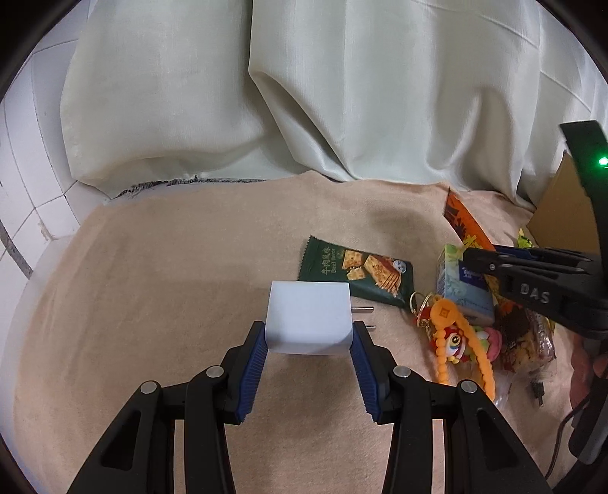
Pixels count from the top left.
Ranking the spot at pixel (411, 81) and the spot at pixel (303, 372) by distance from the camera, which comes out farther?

spot at pixel (411, 81)

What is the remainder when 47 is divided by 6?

The remainder is 5.

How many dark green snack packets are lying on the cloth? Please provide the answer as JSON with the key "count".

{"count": 1}

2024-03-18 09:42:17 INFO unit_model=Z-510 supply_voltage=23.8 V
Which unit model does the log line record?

Z-510

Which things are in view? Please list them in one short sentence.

In view are a white block-like object with prongs, a green snack packet, an orange packet, a small box, a charm with an orange strap, black gripper parts, a beige cloth and a pale curtain-like fabric.

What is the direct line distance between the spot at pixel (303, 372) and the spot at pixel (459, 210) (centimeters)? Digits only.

19.7

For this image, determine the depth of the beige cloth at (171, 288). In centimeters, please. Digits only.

17.6

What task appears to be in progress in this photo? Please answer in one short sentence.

A gripper appears to be grasping or placing a white, box-shaped object with metal prongs.

